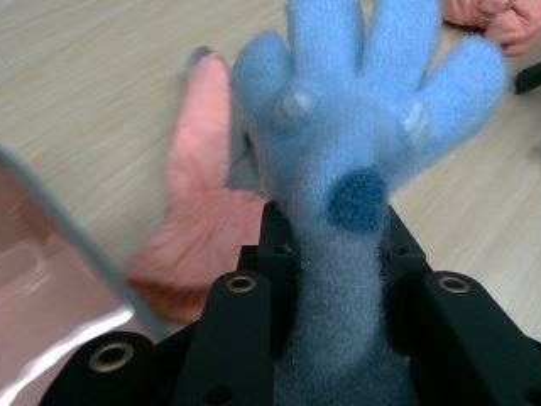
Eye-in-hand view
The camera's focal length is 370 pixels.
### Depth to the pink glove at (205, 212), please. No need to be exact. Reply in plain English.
I'd say 212 millimeters.

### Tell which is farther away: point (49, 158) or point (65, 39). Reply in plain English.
Point (65, 39) is further.

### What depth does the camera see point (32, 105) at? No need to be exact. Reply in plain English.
Looks like 297 millimeters.

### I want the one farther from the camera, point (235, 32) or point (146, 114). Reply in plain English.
My answer is point (235, 32).

